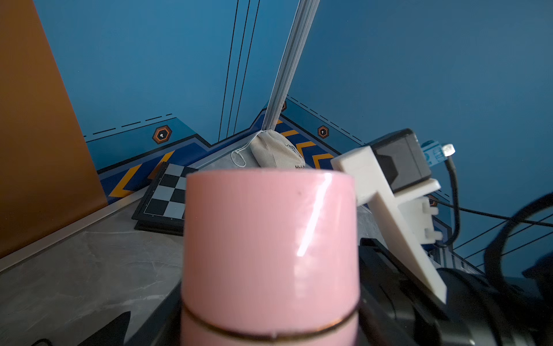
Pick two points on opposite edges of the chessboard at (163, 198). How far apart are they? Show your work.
Physical span ≈ 15.8 cm
Opposite edges: (156, 231), (171, 163)
Span in the image = sqrt((171 - 156)^2 + (231 - 163)^2) = 70 px
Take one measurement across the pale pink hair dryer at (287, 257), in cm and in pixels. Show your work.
Physical span ≈ 6.3 cm
Opposite edges: (184, 257), (358, 257)
Span in the image = 358 - 184 = 174 px
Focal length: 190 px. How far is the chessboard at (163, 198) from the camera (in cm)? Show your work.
Depth = focal length * physical span / span in the image = 190 * 15.8 / 70 = 42.9 cm
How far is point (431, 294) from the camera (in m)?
0.123
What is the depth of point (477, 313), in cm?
11.7
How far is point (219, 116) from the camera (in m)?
0.573
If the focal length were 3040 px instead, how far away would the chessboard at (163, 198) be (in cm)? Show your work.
Depth = focal length * physical span / span in the image = 3040 * 15.8 / 70 = 686.2 cm
